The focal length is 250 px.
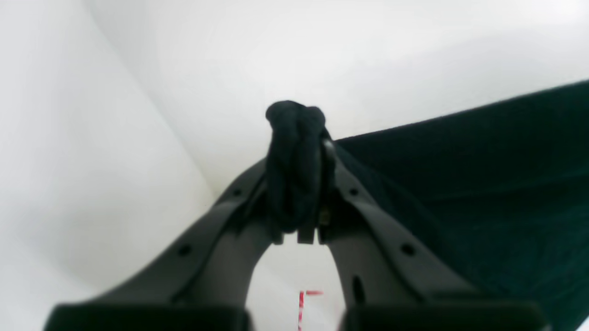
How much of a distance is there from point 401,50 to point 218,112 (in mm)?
398

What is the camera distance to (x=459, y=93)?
47.7 cm

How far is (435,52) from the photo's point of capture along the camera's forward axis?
437mm

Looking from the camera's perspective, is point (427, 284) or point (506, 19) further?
point (506, 19)

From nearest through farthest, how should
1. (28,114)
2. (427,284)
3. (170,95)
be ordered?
(427,284)
(28,114)
(170,95)

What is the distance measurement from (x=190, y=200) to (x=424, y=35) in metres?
0.625

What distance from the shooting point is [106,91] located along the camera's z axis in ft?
1.582

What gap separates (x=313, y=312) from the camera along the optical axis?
526 mm

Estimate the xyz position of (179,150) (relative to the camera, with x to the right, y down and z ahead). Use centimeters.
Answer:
(-30.3, -4.6, 63.2)

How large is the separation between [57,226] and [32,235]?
3.1 centimetres

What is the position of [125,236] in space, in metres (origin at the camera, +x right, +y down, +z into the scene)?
(-0.338, 0.132, 0.483)

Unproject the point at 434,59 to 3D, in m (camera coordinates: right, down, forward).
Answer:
(0.241, -0.194, 0.444)

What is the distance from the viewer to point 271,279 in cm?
60.7

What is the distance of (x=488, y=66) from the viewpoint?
439 mm

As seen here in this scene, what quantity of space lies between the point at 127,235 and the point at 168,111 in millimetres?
286

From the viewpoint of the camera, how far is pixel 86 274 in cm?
41.0

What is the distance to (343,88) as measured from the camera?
50.0 cm

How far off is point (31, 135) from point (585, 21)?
88.2 centimetres

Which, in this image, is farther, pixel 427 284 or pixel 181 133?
pixel 181 133

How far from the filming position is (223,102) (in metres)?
0.556

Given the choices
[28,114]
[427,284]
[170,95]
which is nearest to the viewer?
[427,284]

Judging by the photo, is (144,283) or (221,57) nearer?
(144,283)

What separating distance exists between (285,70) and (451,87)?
0.319m
